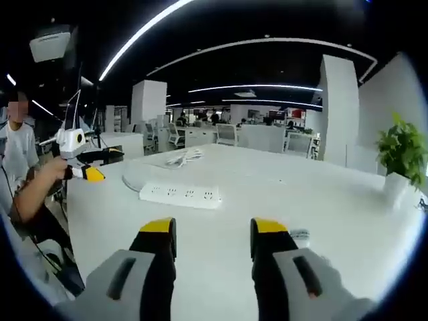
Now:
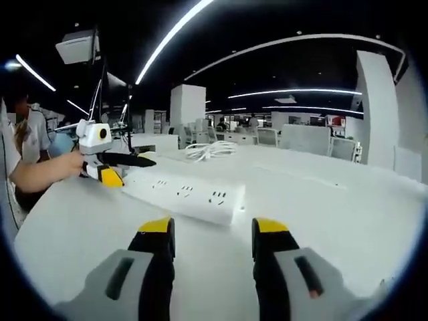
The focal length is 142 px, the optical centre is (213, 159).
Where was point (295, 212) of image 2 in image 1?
[249, 199]
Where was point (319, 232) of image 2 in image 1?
[263, 209]
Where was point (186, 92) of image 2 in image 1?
[148, 88]
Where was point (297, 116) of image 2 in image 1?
[257, 109]
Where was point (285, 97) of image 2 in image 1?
[246, 91]
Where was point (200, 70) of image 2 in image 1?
[162, 66]
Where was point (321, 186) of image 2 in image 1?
[268, 182]
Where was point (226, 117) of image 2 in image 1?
[185, 110]
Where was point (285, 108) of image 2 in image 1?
[244, 101]
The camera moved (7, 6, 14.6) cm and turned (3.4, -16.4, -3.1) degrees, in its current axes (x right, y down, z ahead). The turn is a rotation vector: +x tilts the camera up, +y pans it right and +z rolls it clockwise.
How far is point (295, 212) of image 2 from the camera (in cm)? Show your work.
Match in image 1: (249, 199)
Lens distortion: too large to triangulate
Depth by eye ≈ 16.8 cm
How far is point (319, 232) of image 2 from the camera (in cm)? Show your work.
Match in image 1: (263, 209)
Lens distortion: too large to triangulate
Depth by eye ≈ 11.7 cm
